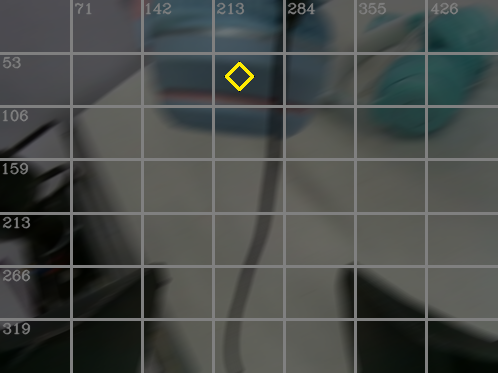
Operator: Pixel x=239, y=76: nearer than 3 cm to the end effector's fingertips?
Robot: No.
